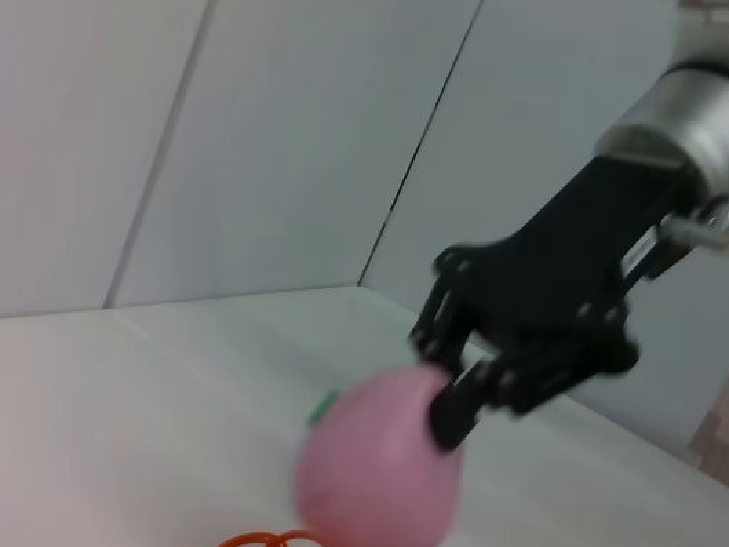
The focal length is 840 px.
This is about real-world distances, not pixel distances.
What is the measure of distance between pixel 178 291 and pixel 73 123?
0.651 ft

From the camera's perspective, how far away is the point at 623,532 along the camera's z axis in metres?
0.627

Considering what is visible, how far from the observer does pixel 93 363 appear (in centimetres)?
53.8

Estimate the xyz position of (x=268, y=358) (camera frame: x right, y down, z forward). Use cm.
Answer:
(-7.6, 6.8, 66.2)

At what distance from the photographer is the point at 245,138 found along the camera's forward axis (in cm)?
68.4

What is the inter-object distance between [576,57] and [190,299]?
502 millimetres

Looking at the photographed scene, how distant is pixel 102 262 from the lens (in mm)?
600

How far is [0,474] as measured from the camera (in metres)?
0.396

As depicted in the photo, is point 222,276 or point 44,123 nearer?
point 44,123

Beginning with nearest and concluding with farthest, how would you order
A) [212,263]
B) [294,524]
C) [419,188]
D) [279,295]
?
[294,524] → [212,263] → [279,295] → [419,188]

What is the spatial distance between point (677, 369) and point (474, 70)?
1.304 feet

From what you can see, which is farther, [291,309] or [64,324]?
[291,309]

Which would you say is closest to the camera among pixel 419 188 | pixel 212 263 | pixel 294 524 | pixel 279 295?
pixel 294 524

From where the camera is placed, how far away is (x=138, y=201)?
0.605m

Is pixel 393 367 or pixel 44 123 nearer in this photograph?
pixel 44 123

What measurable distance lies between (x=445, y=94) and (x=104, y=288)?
0.513 metres

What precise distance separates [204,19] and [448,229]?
0.458m

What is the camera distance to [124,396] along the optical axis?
0.514 m

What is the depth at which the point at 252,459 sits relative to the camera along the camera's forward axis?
504 millimetres

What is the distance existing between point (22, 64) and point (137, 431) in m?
0.218

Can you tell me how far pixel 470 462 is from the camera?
631mm

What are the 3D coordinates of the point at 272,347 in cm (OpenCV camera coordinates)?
(-7.6, 6.1, 68.9)

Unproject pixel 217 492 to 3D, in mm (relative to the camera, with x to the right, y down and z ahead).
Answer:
(-79, 118, 454)
